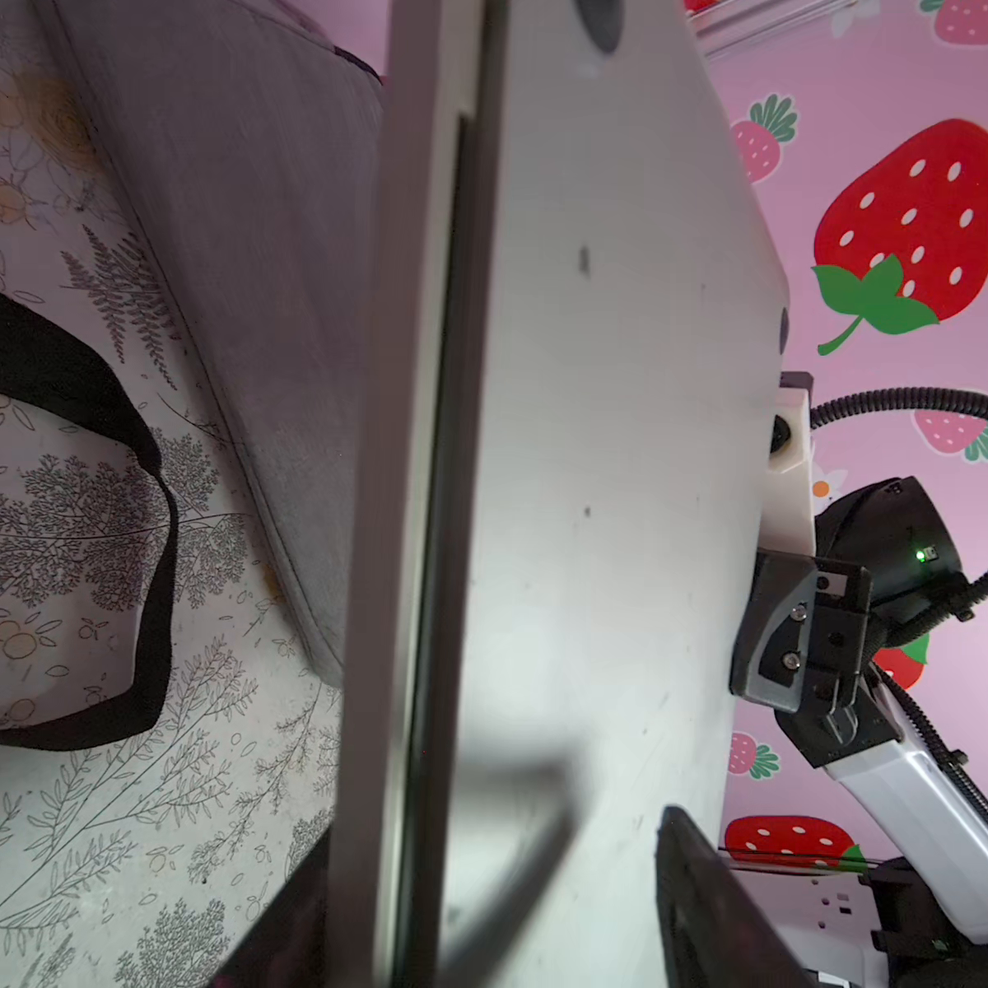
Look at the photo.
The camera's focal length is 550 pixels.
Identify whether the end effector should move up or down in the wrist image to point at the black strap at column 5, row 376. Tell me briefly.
Needs to go up.

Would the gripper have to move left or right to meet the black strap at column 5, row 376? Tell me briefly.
The answer is left.

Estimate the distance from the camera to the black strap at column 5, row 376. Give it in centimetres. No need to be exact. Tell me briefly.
Depth: 23 cm.

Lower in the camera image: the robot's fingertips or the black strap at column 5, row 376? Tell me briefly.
In the camera image, the robot's fingertips appear lower than the black strap at column 5, row 376.

